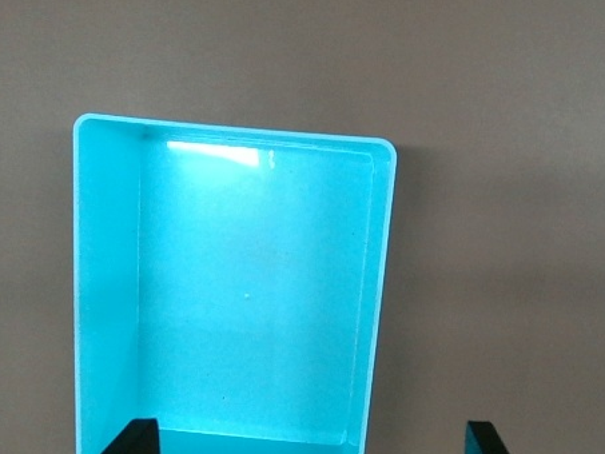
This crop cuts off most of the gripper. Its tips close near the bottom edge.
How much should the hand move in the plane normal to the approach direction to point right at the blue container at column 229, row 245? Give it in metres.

left: 0.102, then up: 0.041

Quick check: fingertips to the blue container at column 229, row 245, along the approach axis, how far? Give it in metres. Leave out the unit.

0.338

